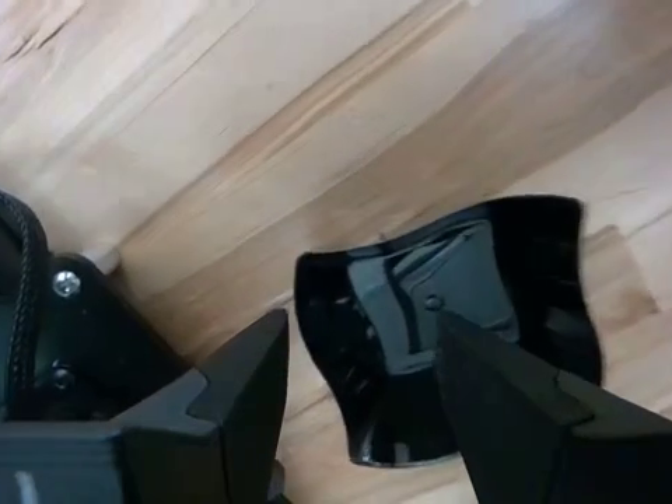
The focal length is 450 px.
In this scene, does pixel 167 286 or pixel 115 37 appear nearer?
pixel 115 37

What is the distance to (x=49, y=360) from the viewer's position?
15.6 cm

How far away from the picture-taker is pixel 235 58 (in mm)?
150

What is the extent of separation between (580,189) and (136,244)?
0.547 ft

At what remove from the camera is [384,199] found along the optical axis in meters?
0.17

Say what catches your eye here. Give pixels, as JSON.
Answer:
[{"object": "glossy wavy-edged plate", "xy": [542, 266]}]

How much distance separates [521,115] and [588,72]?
0.02 meters

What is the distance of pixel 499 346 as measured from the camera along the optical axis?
0.283 feet

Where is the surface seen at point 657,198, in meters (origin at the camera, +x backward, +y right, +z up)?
(-0.165, 0.117, 0.020)

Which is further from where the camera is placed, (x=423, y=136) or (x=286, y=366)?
(x=423, y=136)

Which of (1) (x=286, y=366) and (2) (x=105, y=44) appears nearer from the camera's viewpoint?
(1) (x=286, y=366)

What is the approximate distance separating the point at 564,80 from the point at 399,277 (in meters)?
0.09

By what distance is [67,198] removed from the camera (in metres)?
0.17

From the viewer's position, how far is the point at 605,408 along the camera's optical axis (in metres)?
0.06

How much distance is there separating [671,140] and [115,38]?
19.2cm

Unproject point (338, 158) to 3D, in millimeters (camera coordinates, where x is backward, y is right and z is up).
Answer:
(-162, 1, 33)

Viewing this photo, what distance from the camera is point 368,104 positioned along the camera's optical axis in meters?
0.15

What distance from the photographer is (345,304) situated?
0.16 meters
